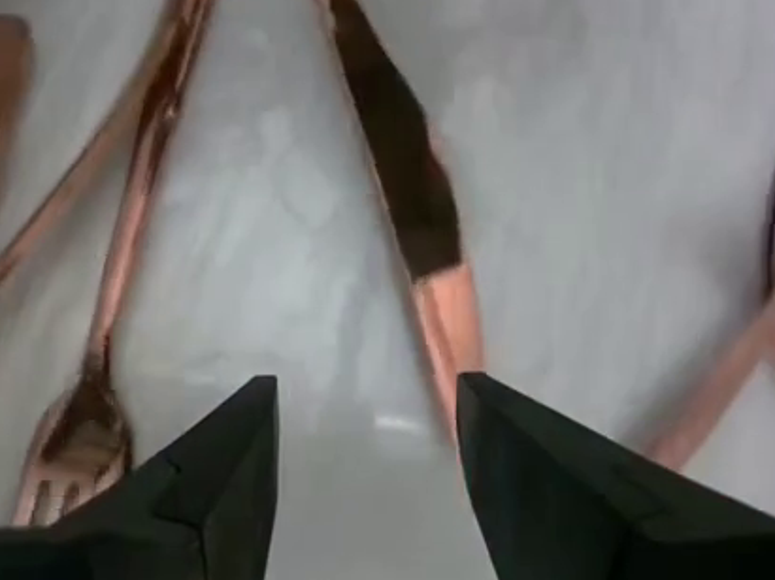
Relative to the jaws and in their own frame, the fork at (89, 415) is 0.059 m left, 0.017 m down and 0.022 m forward.
